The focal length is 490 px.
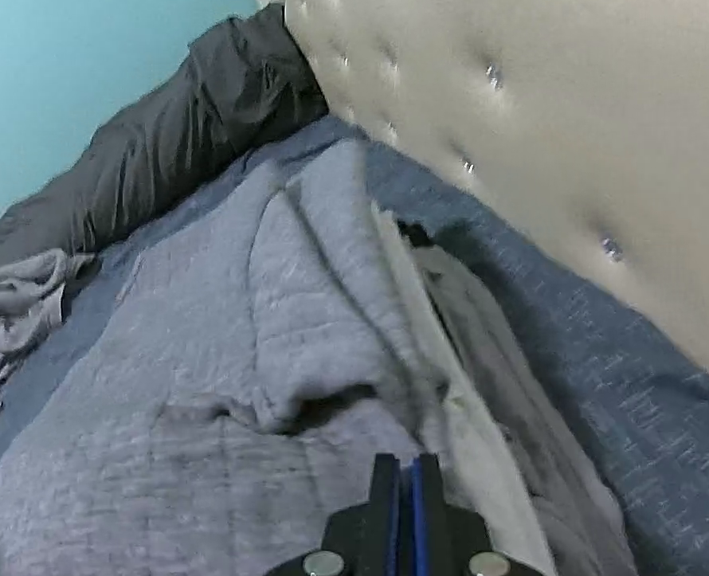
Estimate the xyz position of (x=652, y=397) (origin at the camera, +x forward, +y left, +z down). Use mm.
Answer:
(204, -145, 51)

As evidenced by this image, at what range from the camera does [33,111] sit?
977 mm

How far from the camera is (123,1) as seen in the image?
907mm

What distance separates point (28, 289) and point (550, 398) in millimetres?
961

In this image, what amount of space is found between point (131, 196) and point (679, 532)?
3.257ft

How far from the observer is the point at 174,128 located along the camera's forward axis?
2.877 feet

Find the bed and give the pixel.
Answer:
[687,405]

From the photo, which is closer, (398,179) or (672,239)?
(672,239)

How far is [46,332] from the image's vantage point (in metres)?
0.76

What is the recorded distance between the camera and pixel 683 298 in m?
0.20

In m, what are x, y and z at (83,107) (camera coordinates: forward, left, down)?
(1.016, 0.672, -0.458)

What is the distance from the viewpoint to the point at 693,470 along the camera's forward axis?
0.17 metres

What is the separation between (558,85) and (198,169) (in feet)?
2.71

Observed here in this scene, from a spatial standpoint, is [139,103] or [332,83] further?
[139,103]

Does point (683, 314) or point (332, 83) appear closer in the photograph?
point (683, 314)

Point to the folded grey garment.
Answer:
[217,405]

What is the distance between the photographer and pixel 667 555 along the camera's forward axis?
5.75 inches

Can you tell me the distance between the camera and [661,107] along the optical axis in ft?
0.51

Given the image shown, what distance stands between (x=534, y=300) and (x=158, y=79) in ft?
3.52
